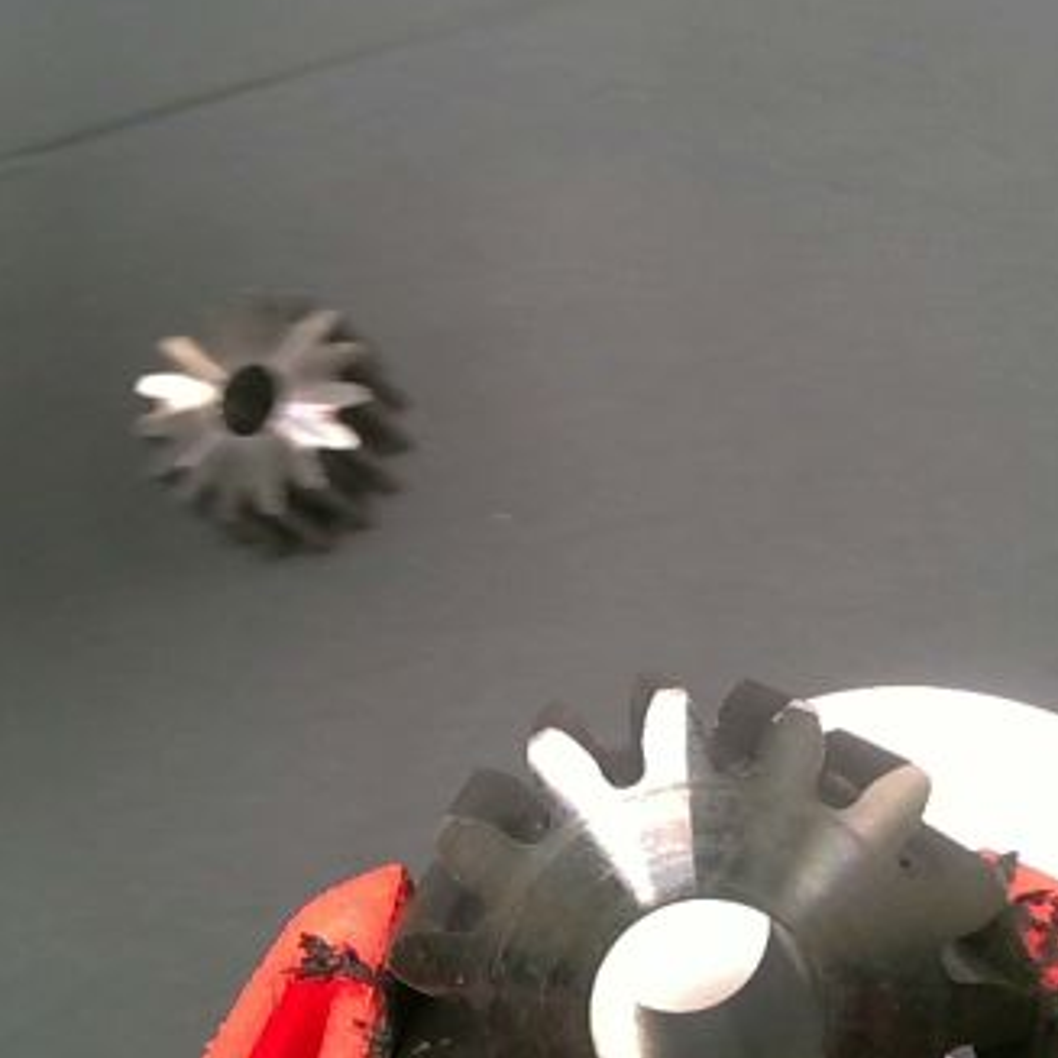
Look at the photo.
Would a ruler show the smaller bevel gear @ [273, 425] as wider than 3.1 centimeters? yes
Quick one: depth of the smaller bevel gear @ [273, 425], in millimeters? Depth: 247 millimeters.
